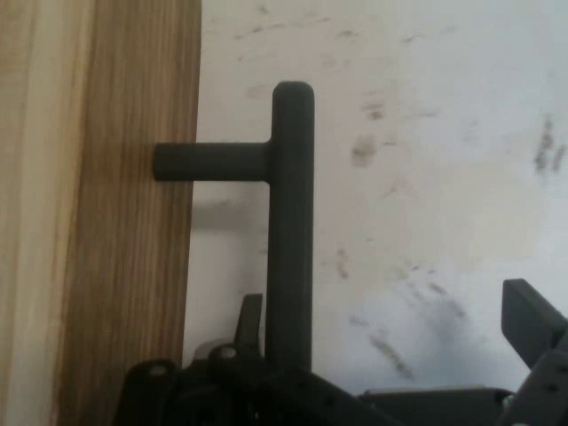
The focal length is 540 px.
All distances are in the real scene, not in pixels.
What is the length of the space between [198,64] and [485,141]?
13.9 cm

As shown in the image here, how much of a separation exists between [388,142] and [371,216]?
0.036m

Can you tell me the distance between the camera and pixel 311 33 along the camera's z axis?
0.863 feet

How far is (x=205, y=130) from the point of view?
0.258 m

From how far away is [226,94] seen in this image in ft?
0.856

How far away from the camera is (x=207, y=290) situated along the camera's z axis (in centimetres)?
24.2

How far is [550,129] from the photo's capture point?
0.242m

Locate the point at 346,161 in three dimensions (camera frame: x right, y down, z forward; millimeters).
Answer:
(29, -23, 248)

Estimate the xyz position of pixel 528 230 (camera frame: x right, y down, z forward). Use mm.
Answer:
(105, 8, 234)

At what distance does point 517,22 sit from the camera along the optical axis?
25.3 centimetres

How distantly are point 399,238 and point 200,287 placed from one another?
92 millimetres

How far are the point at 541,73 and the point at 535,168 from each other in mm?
45

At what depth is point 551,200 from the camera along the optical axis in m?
0.235

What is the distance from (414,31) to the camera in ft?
0.846

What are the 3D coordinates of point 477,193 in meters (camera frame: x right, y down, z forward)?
(0.085, -0.009, 0.239)

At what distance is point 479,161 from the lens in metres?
0.242

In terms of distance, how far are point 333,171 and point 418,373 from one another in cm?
9.5
